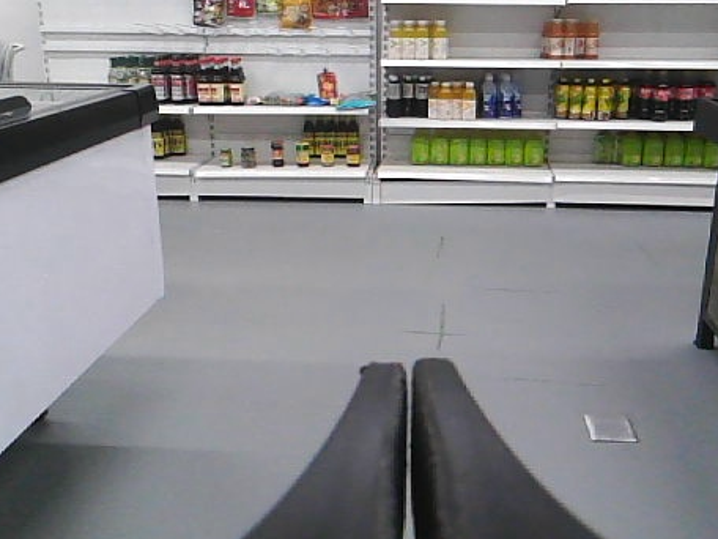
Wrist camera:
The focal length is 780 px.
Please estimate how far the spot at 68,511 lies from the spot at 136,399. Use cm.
I get 46.2 cm.

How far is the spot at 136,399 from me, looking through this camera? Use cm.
Around 213.8 cm.

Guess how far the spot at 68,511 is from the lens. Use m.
Somewhere near 1.704 m.

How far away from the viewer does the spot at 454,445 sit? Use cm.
About 9.4 cm from the camera.

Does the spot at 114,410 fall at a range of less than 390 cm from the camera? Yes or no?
yes

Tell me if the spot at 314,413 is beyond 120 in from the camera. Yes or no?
no

